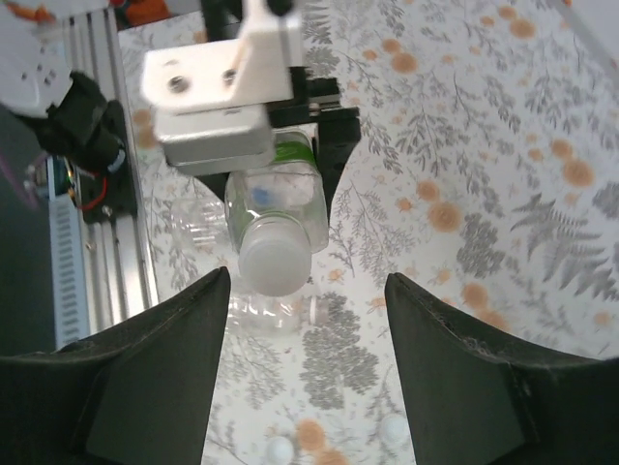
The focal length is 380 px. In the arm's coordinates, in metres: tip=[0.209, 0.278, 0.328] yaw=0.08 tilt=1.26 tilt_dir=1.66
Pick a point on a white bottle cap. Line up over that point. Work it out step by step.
White bottle cap: pixel (280, 449)
Where the gripper would land: (320, 352)
Gap right in the image: about -0.043 m
Gap up in the image: about -0.102 m
Image right, in the arm's axes = (cos(yaw), sin(yaw)) = (cos(0.08), sin(0.08)) = (0.997, 0.080)
Image up, in the arm's axes = (-sin(yaw), cos(yaw)) = (-0.080, 0.997)
Move = gap right * image right + gap up * image up = -0.043 * (0.997, 0.080) + (-0.102) * (-0.080, 0.997) = (-0.035, -0.105) m
Target = tip + move = (0.209, 0.278) + (-0.035, -0.105) = (0.174, 0.173) m
Length of the move = sqrt((-0.035)^2 + (-0.105)^2) = 0.111 m
Lined up already (within 0.02 m)? 0.111 >= 0.02, so no
